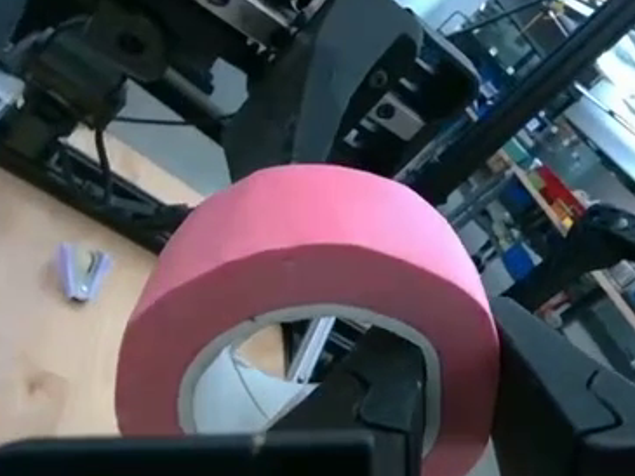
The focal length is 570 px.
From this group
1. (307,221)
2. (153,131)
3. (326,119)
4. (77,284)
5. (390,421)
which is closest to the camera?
(390,421)

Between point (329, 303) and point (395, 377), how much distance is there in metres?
0.015

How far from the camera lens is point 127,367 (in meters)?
0.089

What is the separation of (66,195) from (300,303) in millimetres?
602

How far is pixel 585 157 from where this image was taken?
15.871 ft

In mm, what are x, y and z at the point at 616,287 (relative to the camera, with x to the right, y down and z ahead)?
(1935, 326, 3420)

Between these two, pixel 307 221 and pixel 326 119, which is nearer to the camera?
pixel 307 221

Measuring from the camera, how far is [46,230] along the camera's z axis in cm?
58.4

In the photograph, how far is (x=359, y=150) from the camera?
20.3cm

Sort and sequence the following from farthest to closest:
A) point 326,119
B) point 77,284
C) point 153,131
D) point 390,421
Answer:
1. point 153,131
2. point 77,284
3. point 326,119
4. point 390,421

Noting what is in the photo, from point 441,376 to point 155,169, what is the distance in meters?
0.734

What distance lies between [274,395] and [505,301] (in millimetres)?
53

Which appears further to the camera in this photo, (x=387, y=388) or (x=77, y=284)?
(x=77, y=284)

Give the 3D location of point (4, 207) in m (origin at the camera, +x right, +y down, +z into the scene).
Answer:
(-0.287, -0.029, 0.566)

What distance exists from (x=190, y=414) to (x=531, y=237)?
4839 millimetres

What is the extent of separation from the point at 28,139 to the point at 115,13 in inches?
19.38

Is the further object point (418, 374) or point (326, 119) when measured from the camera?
point (326, 119)

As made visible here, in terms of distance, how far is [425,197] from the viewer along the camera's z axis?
0.670m

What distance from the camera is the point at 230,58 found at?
6.67 inches

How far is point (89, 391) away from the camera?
493 mm

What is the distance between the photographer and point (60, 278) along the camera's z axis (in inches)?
21.78

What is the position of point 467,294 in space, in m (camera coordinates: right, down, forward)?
(0.022, 0.008, 0.081)

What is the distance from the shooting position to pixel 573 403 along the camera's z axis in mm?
63
